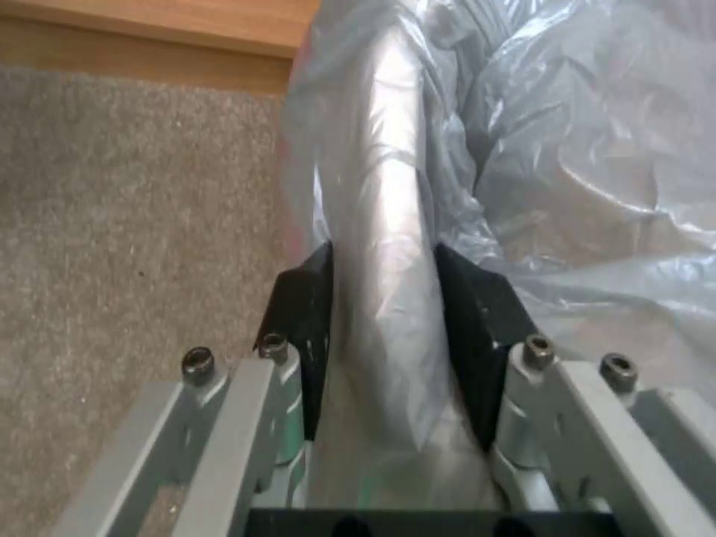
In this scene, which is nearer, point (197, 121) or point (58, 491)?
point (58, 491)

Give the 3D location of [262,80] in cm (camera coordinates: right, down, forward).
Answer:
(-10.4, -15.4, 39.6)

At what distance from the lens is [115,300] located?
30.9 cm

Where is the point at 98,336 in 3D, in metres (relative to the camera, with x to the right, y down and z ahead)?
(-0.214, 0.043, 0.297)

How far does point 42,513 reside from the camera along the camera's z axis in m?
0.256

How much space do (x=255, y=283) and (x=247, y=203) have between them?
6.7 centimetres

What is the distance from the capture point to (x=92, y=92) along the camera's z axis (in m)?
0.356

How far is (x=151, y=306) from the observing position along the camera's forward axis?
1.034 feet

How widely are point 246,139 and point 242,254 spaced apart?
104 mm

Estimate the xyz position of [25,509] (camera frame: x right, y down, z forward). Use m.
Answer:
(-0.235, 0.128, 0.254)

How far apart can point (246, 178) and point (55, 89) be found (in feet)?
0.619

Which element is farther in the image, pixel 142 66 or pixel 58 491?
pixel 142 66

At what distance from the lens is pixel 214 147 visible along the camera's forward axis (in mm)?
379

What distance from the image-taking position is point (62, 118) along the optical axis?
13.42 inches

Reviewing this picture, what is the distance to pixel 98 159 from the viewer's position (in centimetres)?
33.9

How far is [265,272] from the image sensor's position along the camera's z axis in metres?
0.354

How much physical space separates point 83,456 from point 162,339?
3.26 inches

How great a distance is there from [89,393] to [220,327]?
10.4 cm

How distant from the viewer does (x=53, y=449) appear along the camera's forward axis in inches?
10.53

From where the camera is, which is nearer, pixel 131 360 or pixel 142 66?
pixel 131 360

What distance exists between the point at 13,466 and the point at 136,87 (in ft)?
0.890
